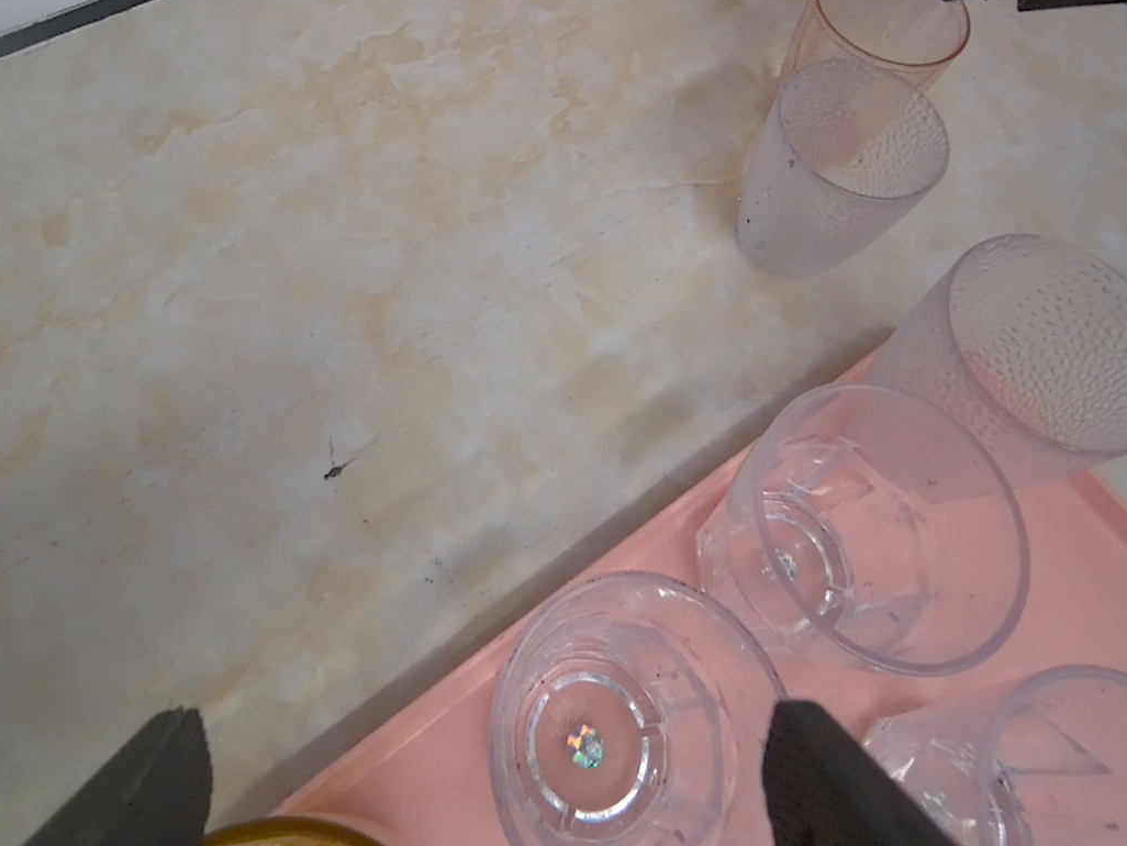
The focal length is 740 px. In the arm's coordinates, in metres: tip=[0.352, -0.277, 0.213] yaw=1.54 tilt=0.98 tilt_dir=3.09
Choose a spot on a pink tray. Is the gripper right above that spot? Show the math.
Pink tray: pixel (1117, 608)
Where the gripper would land: (453, 772)
Offset right in the picture ≈ 0.276 m
Offset up in the picture ≈ 0.053 m
Picture right, in the arm's axes = (cos(yaw), sin(yaw)) = (cos(1.54), sin(1.54)) = (0.031, 1.000)
Picture up, in the arm's axes = (-sin(yaw), cos(yaw)) = (-1.000, 0.031)
Move = offset right × picture right + offset up × picture up = 0.276 × (0.031, 1.000) + 0.053 × (-1.000, 0.031) = (-0.044, 0.278) m
New position = tip + move = (0.352, -0.277) + (-0.044, 0.278) = (0.308, 0.001) m
Length of the move = √((-0.044)² + 0.278²) = 0.281 m
Lined up (within 0.02 m)? 0.281 ≥ 0.02, so no
